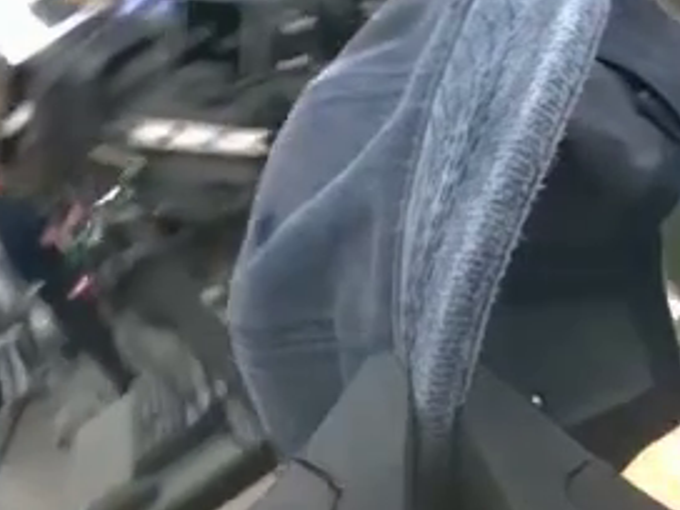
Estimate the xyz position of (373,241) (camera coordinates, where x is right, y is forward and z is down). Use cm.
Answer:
(0.5, 11.9, -0.2)

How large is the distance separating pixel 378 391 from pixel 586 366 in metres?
0.059

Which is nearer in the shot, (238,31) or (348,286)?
(348,286)

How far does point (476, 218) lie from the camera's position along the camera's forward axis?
94mm

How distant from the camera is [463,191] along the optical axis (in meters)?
0.098

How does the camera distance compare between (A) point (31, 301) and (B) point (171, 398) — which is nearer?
(B) point (171, 398)

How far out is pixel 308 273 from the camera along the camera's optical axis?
131 mm

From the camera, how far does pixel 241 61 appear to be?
0.388 m

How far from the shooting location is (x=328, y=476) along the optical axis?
7.0 centimetres

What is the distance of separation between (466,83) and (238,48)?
300 millimetres

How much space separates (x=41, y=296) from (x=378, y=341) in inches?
201.34

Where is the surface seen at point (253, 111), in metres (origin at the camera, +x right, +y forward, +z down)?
(-0.040, 0.379, -0.067)

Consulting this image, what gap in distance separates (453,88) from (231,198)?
298 mm

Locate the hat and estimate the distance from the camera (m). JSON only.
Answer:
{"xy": [473, 151], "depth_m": 0.099}

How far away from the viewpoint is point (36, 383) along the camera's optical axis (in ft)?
16.402

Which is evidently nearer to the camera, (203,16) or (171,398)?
(203,16)

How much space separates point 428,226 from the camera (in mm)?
104

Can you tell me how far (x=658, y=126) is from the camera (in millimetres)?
139
